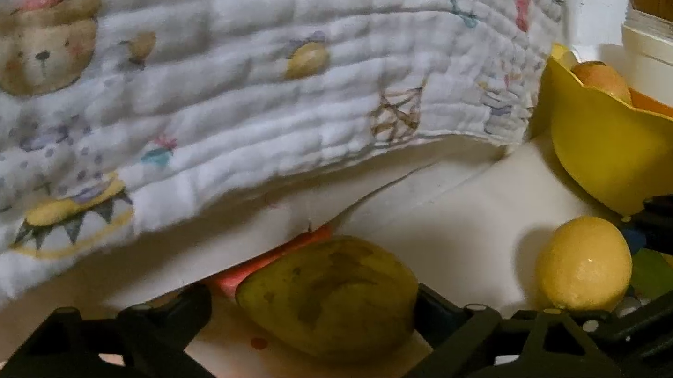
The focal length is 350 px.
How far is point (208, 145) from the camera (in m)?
0.099
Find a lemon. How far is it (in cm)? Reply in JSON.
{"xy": [585, 265], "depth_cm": 11.8}
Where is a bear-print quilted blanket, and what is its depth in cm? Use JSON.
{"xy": [142, 52], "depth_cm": 7.5}
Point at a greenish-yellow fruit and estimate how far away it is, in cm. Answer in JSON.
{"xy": [337, 299], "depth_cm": 11.5}
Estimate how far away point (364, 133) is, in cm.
13.1
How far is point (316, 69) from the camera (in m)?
0.108
